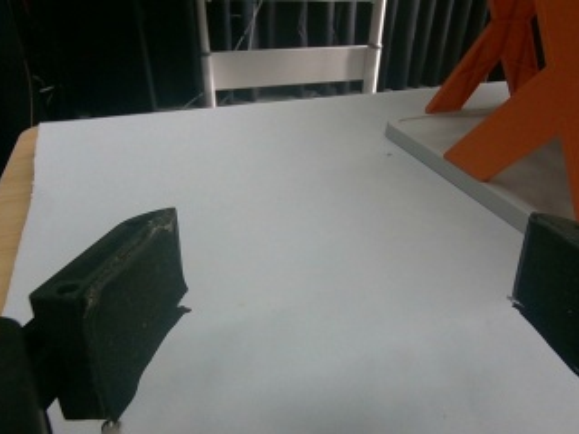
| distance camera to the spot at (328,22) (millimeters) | 1820 |
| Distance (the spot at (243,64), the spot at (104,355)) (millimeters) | 1606 |
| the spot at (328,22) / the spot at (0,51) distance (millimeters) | 1293 |
